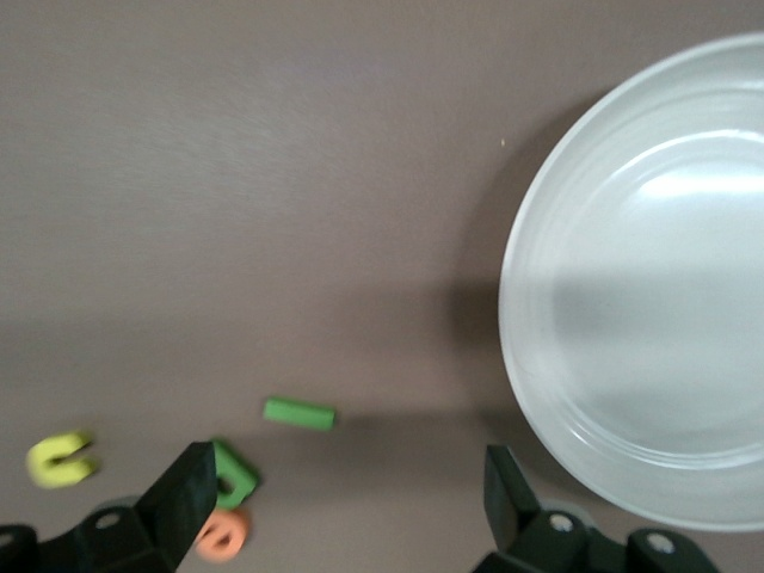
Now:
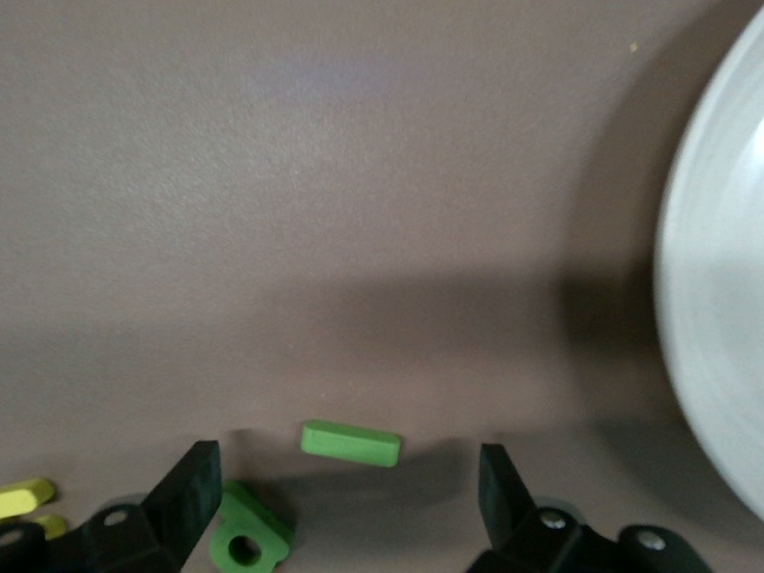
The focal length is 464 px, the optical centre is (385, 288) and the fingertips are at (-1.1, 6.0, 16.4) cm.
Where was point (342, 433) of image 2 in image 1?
[293, 406]
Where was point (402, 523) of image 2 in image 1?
[334, 471]
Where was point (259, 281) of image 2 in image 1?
[241, 292]
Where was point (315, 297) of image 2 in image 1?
[281, 304]
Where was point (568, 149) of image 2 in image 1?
[458, 211]
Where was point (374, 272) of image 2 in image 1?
[322, 288]
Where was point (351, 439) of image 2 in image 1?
[299, 411]
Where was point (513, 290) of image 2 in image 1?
[417, 307]
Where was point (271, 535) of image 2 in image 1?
[240, 477]
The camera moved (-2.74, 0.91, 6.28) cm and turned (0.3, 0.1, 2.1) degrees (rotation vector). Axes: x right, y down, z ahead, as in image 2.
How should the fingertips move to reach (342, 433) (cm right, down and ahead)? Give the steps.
Match in image 1: (293, 406)
Lens distortion: small
With the camera's turn undone = (293, 406) rotated by (-0.3, -0.1, -2.1) degrees = (296, 412)
Parallax in x = 296 - 342 = -46 px
Pixels from centre = 296 - 385 = -89 px
Depth = (focal length * move right - pixels from centre * move ahead) / parallax = (464 * (-2.74) - (-89) * 6.28) / (-46) = (-1271.36 - (-558.92)) / (-46) = -712.44 / (-46) = 15.5 cm
Right of the camera = (x - centre x) * depth / focal length = (342 - 385) * 15.5 / 464 = -1.4 cm
Down from the camera = (y - centre y) * depth / focal length = (433 - 288) * 15.5 / 464 = 4.8 cm
From the fingertips = (right, down, depth) - fingertips = (-1.4, 4.8, 15.5) - (-1.1, 6.0, 16.4) = (-0.3, -1.2, -0.9) cm
Is that point where the fingertips would close? maybe
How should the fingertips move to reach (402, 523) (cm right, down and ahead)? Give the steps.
Match in image 1: (334, 471)
Lens distortion: small
With the camera's turn undone = (334, 471) rotated by (-0.3, -0.1, -2.1) degrees = (340, 476)
Parallax in x = 340 - 402 = -62 px
Pixels from centre = 340 - 385 = -45 px
Depth = (focal length * move right - pixels from centre * move ahead) / parallax = (464 * (-2.74) - (-45) * 6.28) / (-62) = (-1271.36 - (-282.6)) / (-62) = -988.76 / (-62) = 15.9 cm
Right of the camera = (x - centre x) * depth / focal length = (402 - 385) * 15.9 / 464 = 0.6 cm
Down from the camera = (y - centre y) * depth / focal length = (523 - 288) * 15.9 / 464 = 8.1 cm
From the fingertips = (right, down, depth) - fingertips = (0.6, 8.1, 15.9) - (-1.1, 6.0, 16.4) = (1.7, 2.1, -0.5) cm
Is that point where the fingertips would close? no
